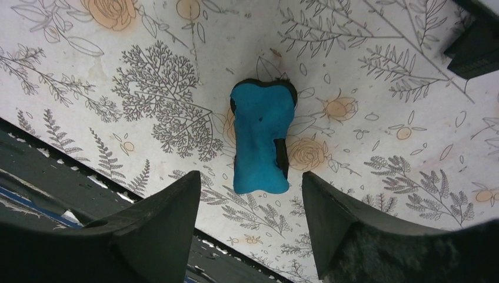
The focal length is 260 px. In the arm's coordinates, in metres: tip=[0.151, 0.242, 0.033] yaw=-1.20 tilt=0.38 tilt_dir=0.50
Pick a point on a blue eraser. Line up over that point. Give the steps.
Blue eraser: pixel (259, 138)
Where the gripper would land: (251, 167)
Offset right in the image ~ 0.004 m
Offset up in the image ~ 0.020 m
Image right, in the arm's axes = (cos(yaw), sin(yaw)) = (cos(-1.20), sin(-1.20)) = (0.362, -0.932)
Image up, in the arm's axes = (-sin(yaw), cos(yaw)) = (0.932, 0.362)
Move = offset right * image right + offset up * image up = 0.004 * (0.362, -0.932) + 0.020 * (0.932, 0.362) = (0.020, 0.004) m
Target = tip + move = (0.151, 0.242) + (0.020, 0.004) = (0.171, 0.246) m
Distance to move = sqrt(0.020**2 + 0.004**2) = 0.02040 m
Lined up to begin with (within 0.02 m)? 0.02040 >= 0.02, so no
